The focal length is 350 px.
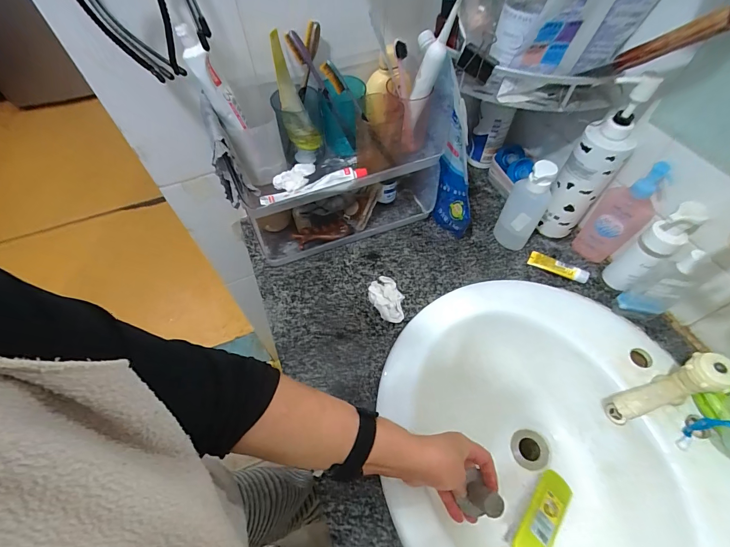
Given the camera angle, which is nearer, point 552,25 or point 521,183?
point 552,25

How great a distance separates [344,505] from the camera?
0.421m

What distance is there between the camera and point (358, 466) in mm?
361

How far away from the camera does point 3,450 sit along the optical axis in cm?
12.8

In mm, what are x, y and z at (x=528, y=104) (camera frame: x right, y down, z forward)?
(240, -249, 509)

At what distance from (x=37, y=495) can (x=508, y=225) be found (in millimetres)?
614

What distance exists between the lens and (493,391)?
1.924 ft

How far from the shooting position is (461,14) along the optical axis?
518 mm

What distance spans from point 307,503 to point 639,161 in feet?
3.464

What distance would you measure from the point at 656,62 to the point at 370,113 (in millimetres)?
364

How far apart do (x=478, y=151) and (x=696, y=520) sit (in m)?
0.640

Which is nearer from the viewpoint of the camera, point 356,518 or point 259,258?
point 356,518

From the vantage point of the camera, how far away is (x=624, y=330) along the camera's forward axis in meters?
0.532

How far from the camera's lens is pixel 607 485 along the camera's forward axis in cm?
49.8

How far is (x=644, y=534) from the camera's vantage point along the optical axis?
1.452 feet

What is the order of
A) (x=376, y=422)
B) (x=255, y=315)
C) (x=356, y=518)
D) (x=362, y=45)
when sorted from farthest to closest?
(x=255, y=315), (x=362, y=45), (x=356, y=518), (x=376, y=422)

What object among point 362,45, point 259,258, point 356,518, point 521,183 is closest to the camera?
point 356,518

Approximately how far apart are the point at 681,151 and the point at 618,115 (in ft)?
0.316

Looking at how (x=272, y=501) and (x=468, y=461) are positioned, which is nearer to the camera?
(x=468, y=461)

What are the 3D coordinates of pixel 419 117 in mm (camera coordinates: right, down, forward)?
(84, -243, 539)

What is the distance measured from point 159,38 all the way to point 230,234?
0.344 m

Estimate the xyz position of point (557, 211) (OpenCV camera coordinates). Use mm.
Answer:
(328, -105, 591)

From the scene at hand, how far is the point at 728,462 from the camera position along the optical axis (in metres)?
0.435
